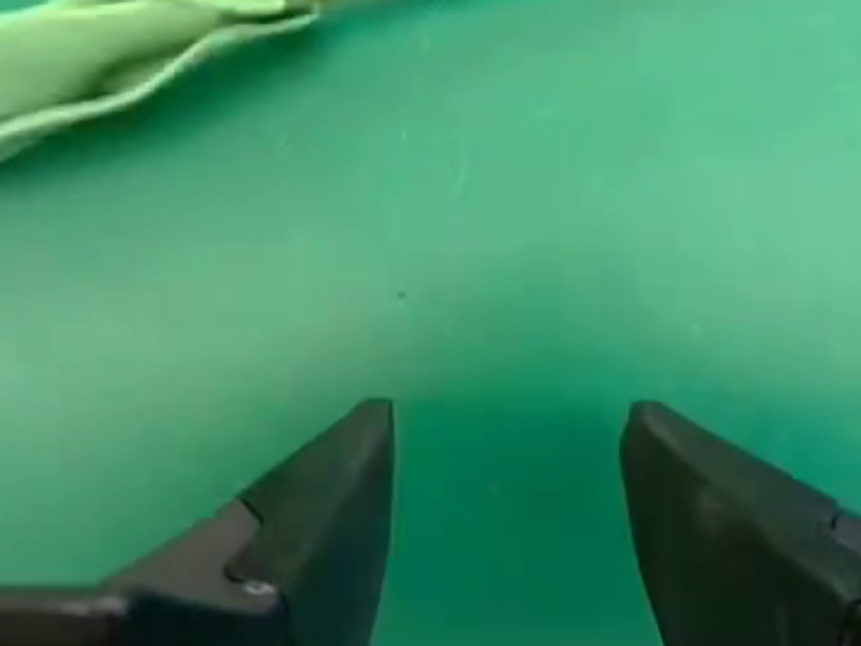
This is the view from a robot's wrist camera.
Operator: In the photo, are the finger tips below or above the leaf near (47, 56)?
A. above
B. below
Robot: B. below
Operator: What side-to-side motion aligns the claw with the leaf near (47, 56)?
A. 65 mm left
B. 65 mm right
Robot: A. 65 mm left
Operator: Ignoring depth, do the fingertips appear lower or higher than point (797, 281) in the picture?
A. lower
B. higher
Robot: A. lower
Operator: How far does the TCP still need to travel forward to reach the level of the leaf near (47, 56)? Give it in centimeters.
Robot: 2.4 cm
